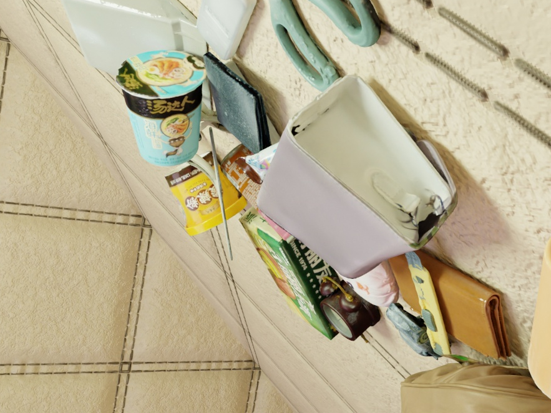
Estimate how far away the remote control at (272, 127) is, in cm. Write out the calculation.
Edges: (227, 60), (277, 141)
Actual span parallel to the image plane: about 11.9 cm
Apparent span = sqrt((277 - 227)^2 + (141 - 60)^2) = 95 px
Focal length: about 570 px
Depth = focal length * actual span / apparent span = 570 * 11.9 / 95 = 71.4 cm
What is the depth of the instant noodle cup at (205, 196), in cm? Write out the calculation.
Edges: (185, 229), (246, 199)
Actual span parallel to the image plane: about 11.9 cm
Apparent span = sqrt((246 - 185)^2 + (229 - 199)^2) = 68 px
Depth = focal length * actual span / apparent span = 570 * 11.9 / 68 = 99.8 cm
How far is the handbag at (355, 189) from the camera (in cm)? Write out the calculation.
Edges: (290, 120), (425, 245)
Actual span parallel to the image plane: about 17.1 cm
Apparent span = sqrt((425 - 290)^2 + (245 - 120)^2) = 184 px
Depth = focal length * actual span / apparent span = 570 * 17.1 / 184 = 53.0 cm
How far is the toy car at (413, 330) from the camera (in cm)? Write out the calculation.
Edges: (397, 302), (437, 358)
Actual span parallel to the image plane: about 8.2 cm
Apparent span = sqrt((437 - 397)^2 + (358 - 302)^2) = 69 px
Depth = focal length * actual span / apparent span = 570 * 8.2 / 69 = 67.7 cm
